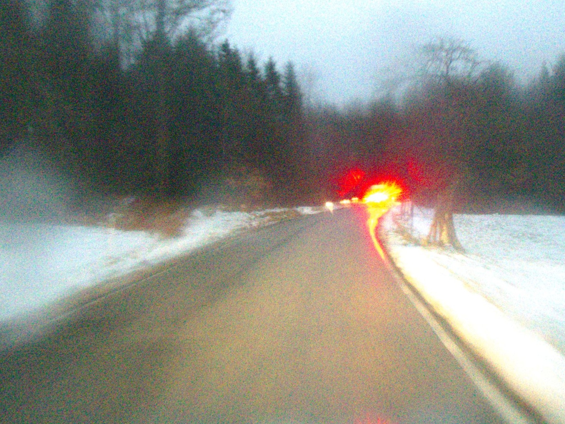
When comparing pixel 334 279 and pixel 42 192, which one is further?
pixel 42 192

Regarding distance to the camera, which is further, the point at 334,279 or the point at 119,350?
the point at 334,279

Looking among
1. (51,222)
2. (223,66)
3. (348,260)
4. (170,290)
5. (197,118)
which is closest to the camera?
(170,290)

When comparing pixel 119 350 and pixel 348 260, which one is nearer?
pixel 119 350

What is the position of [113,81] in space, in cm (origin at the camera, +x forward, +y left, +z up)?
(5983, 1576, 1165)

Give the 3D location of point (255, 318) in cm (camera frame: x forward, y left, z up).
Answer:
(830, 35, -132)

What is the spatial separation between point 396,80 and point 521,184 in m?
51.5

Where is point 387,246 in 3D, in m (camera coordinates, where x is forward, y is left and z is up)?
(20.72, -3.46, -1.07)

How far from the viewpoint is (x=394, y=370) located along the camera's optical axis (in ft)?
19.1

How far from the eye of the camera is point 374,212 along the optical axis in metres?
73.3

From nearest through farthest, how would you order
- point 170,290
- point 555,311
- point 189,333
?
point 189,333
point 555,311
point 170,290

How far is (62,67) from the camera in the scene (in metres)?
48.3

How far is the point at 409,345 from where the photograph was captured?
6.80 meters

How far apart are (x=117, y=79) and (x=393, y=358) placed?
5757 centimetres

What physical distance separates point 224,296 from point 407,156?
15.6 m

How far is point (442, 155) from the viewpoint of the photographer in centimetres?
2370

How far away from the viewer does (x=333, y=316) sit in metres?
8.43

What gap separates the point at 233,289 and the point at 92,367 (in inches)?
188

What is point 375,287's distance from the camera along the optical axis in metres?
10.8

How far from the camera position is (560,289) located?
1226 centimetres

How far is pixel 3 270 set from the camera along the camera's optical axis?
58.4ft

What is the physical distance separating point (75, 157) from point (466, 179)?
1006 inches

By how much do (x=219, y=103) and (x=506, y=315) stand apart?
212 ft
